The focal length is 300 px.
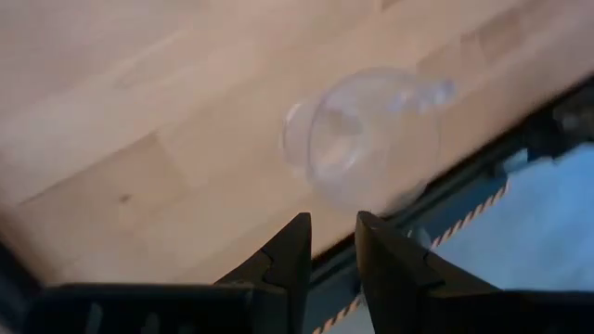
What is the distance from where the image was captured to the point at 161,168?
19.6cm

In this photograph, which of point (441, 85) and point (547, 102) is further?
point (547, 102)

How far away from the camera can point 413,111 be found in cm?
24.4

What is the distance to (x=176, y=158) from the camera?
198 millimetres

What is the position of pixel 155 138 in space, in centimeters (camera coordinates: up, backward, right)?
(2.1, -19.2, -9.2)

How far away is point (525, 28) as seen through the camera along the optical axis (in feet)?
0.861

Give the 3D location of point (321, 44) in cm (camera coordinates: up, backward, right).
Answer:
(9.0, -21.3, 1.6)

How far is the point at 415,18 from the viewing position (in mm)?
230

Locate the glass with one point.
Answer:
(367,134)

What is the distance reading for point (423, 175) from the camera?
258 mm

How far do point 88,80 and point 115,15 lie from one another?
41 mm

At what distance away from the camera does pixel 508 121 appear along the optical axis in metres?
0.276

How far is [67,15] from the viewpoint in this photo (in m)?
0.168

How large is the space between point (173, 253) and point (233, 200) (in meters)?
0.055

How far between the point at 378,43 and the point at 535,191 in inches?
9.08

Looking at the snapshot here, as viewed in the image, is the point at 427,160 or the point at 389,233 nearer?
the point at 389,233

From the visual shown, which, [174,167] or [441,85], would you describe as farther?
[441,85]

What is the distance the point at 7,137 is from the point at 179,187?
0.096 m
